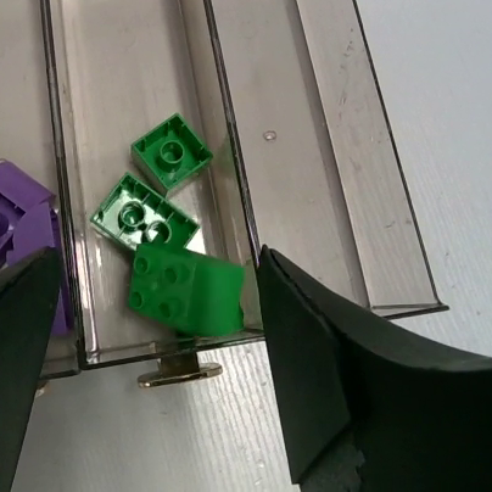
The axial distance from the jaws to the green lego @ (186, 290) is 3.1cm.
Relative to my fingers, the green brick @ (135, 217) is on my left.
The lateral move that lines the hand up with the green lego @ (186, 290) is 1.0cm right.
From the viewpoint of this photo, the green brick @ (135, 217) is 25.2cm away.
